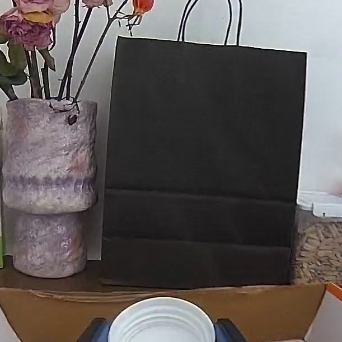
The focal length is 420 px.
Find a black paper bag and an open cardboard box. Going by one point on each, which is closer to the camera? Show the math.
Black paper bag: at (203, 165), depth ≈ 53.4 cm
Open cardboard box: at (68, 315), depth ≈ 35.9 cm
Compare the depths: 35.9 < 53.4
Answer: open cardboard box
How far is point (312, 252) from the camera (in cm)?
56.7
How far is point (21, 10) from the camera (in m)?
0.39
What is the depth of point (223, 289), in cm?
37.6
